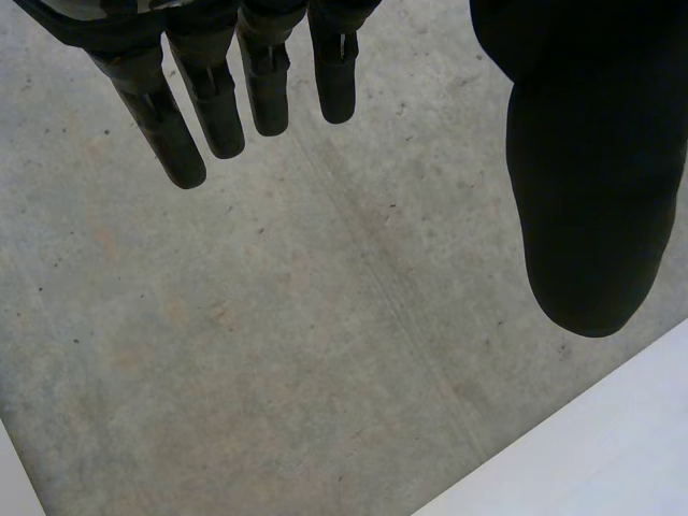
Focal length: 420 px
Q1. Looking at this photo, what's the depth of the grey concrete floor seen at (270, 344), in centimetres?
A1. 64.1

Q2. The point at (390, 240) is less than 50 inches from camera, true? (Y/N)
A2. Y.

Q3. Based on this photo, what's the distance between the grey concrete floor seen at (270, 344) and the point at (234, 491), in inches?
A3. 8.4

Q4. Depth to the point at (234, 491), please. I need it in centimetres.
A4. 60.2

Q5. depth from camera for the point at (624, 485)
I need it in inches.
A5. 17.9

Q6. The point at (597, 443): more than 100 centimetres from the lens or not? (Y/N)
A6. N.

